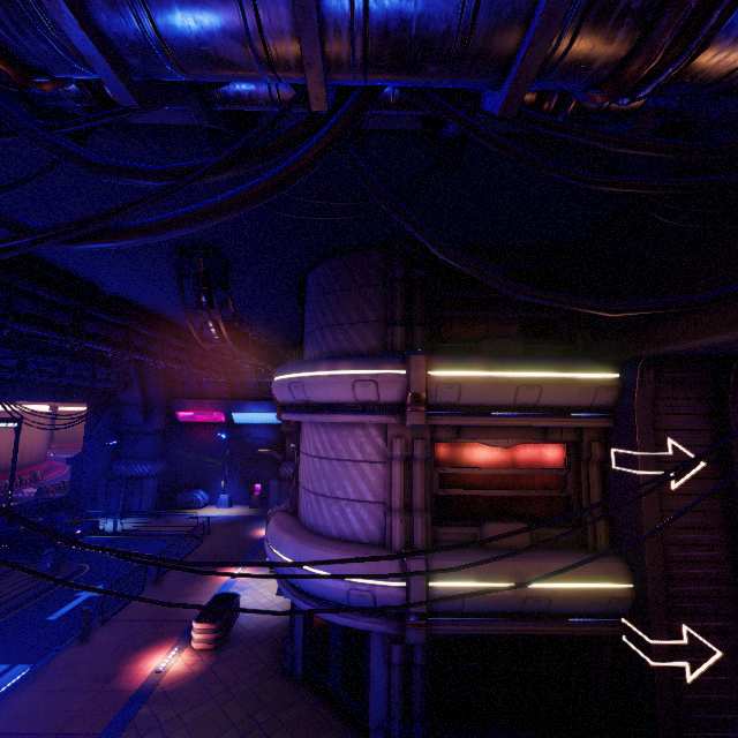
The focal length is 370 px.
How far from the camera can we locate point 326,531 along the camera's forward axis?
32.1ft

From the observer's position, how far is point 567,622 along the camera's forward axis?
8.44 metres

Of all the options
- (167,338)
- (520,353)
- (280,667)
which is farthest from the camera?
(167,338)

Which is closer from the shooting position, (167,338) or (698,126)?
(698,126)

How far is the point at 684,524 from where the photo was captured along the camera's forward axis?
8.17 meters

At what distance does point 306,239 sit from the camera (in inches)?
401

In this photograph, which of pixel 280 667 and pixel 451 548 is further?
pixel 280 667

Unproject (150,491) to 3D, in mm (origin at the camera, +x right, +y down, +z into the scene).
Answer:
(-16341, 9184, 27594)

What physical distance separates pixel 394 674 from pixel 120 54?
37.4 ft

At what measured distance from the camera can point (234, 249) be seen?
10.9 m

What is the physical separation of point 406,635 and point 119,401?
96.0 ft

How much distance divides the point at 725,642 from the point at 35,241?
13.5m

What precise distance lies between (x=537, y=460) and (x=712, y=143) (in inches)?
307

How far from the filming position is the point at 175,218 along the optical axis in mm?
3254

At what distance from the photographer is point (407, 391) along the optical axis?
851cm

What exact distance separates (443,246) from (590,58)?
5.35ft

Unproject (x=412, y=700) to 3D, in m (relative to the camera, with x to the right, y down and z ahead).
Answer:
(1.02, 7.79, 8.67)

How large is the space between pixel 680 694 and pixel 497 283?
10281mm

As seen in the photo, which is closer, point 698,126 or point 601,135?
point 601,135

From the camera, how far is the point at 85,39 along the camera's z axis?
8.00 feet

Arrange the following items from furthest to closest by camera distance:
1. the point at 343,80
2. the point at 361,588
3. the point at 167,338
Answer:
the point at 167,338, the point at 361,588, the point at 343,80

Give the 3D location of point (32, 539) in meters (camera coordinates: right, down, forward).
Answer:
(-17.34, 8.77, 19.03)

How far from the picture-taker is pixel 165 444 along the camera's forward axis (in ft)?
104
